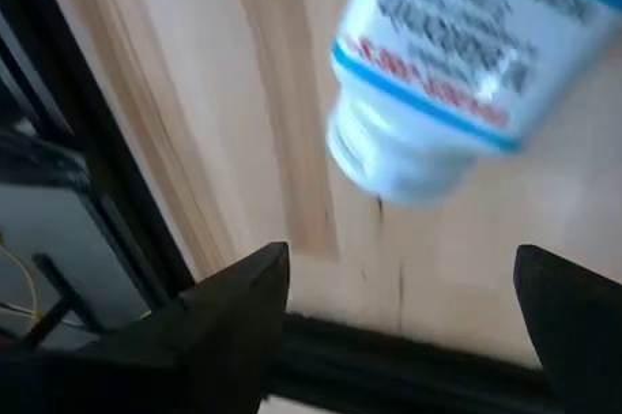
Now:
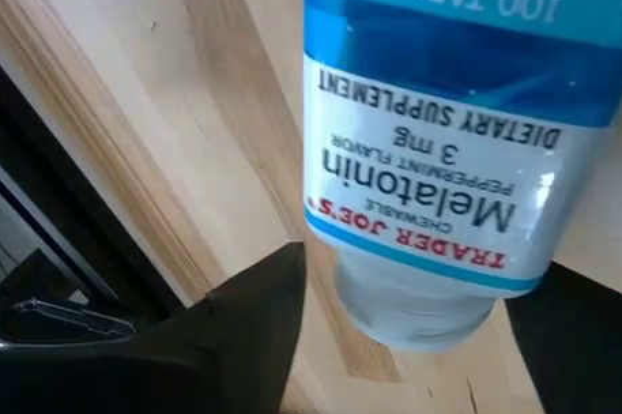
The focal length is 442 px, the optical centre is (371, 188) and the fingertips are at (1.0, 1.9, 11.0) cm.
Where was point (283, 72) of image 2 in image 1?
out of view
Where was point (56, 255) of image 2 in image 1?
[13, 78]
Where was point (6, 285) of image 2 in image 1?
out of view
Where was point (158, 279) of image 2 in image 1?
[118, 137]
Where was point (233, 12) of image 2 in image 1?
out of view
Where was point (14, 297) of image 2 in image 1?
out of view
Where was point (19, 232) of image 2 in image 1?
out of view
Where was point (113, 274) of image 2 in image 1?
[70, 105]
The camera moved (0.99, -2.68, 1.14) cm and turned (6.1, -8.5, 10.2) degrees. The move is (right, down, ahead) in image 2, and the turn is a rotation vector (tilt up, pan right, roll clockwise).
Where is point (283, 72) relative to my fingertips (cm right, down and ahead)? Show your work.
In image 1: out of view, so can't triangulate
Depth ≈ 10.4 cm
Right of the camera = (x - centre x) × depth / focal length = (283 - 371) × 10.4 / 442 = -2.1 cm
Down from the camera = (y - centre y) × depth / focal length = (72 - 188) × 10.4 / 442 = -2.7 cm
From the fingertips = (right, down, depth) - fingertips = (-2.1, -2.7, 10.4) - (1.0, 1.9, 11.0) = (-3.1, -4.6, -0.6) cm
Between the fingers? no
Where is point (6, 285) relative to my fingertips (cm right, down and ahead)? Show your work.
In image 1: out of view, so can't triangulate
Depth ≈ 18.1 cm
Right of the camera ≈ -15.2 cm
Down from the camera ≈ 4.0 cm
From the fingertips = (right, down, depth) - fingertips = (-15.2, 4.0, 18.1) - (1.0, 1.9, 11.0) = (-16.2, 2.1, 7.1) cm
Between the fingers? no
